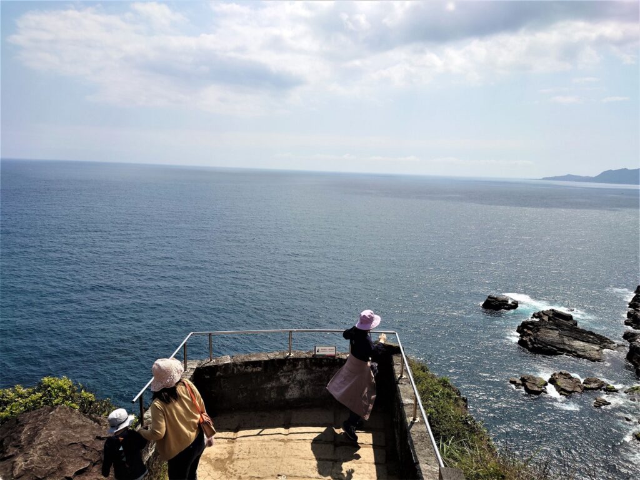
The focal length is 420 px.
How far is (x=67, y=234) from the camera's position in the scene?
223ft

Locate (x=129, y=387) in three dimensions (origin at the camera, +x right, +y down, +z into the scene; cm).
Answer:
(-1361, 1053, 2998)

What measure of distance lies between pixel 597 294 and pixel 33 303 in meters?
62.0

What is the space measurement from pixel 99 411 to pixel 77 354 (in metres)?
18.8

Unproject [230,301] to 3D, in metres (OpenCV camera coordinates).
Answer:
(-9.40, 6.50, 44.25)

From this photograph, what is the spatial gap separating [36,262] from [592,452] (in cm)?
5925

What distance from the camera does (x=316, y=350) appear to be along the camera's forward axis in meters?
8.45

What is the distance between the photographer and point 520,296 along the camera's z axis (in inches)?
1937

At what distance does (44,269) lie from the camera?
165 feet

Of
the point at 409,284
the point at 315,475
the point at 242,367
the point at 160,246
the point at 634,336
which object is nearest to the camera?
the point at 315,475

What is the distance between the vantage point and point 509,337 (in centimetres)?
3925

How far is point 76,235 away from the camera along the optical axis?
2655 inches

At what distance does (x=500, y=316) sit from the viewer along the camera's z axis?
143ft

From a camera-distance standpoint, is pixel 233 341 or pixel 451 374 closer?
pixel 451 374

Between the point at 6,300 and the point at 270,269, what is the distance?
2834 cm

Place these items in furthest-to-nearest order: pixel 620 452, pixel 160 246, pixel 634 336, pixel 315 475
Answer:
pixel 160 246
pixel 634 336
pixel 620 452
pixel 315 475

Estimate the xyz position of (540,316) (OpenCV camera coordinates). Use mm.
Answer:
(21819, 7561, 41406)

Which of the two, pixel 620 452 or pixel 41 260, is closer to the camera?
pixel 620 452

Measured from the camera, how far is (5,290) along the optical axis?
43500 millimetres

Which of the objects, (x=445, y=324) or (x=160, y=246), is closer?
(x=445, y=324)

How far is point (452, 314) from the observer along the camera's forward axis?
43875 millimetres

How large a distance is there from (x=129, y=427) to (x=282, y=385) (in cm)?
383

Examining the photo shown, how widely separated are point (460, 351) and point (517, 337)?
7.13 meters
